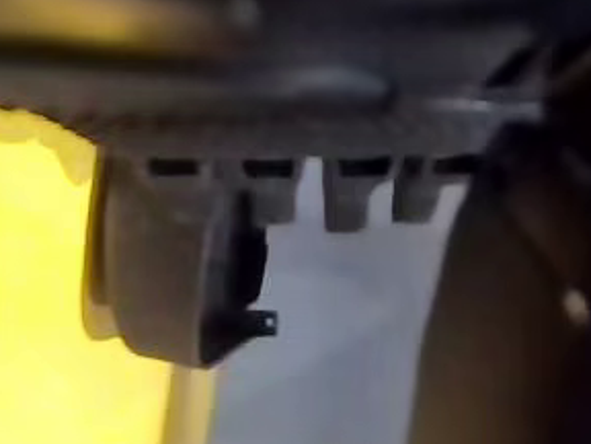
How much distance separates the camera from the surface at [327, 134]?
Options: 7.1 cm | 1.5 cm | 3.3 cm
7.1 cm
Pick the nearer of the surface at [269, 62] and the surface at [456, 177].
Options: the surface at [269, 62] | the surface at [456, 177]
the surface at [269, 62]
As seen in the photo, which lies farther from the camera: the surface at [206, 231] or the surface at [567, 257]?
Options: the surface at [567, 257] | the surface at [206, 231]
the surface at [206, 231]
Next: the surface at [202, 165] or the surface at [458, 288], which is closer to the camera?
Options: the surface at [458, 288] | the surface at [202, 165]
the surface at [458, 288]
